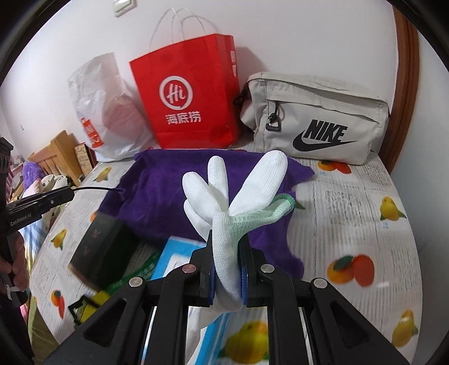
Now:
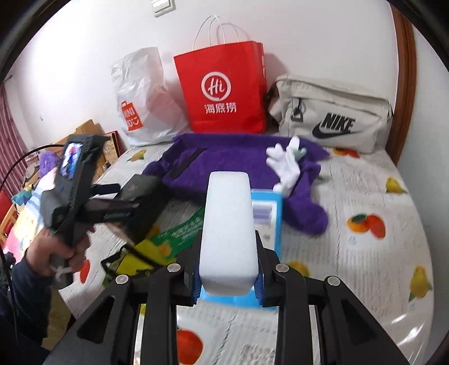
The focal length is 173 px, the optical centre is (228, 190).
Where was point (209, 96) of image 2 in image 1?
[169, 104]
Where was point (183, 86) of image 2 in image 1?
[142, 95]
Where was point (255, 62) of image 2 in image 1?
[220, 60]
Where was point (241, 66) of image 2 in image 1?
[202, 67]
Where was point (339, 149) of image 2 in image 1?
[326, 162]
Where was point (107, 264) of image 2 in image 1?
[74, 310]
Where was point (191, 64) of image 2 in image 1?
[148, 69]
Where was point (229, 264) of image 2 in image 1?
out of view
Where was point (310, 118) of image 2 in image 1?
[291, 127]
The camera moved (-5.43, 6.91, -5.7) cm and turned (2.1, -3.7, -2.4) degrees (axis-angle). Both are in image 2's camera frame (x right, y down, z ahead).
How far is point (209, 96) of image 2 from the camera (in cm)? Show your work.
Match in image 1: (169, 104)
Lens distortion: too large to triangulate
Estimated depth: about 42.9 cm
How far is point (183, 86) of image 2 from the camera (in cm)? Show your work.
Match in image 1: (142, 95)
Lens distortion: too large to triangulate
Estimated depth: about 43.0 cm
